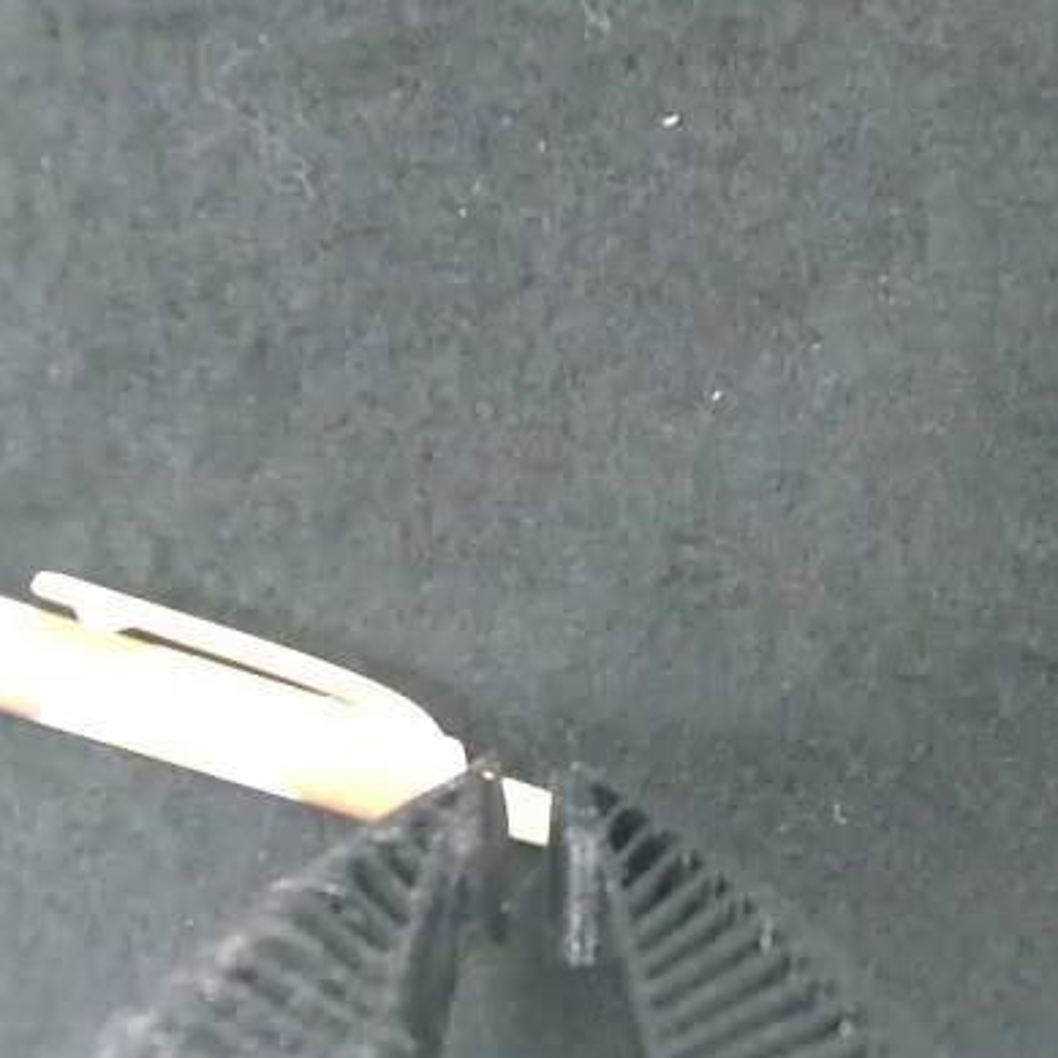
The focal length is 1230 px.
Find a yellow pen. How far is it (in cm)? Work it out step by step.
Pixel: (93, 667)
Opposite edges: (73, 735), (116, 592)
Apparent size = sqrt((116 - 73)**2 + (735 - 592)**2) = 149 px
Real size ~ 1.6 cm
Depth = focal length * real size / apparent size = 1230 * 1.6 / 149 = 13.2 cm
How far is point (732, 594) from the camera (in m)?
0.14
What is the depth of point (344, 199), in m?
0.14
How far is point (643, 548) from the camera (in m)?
0.14
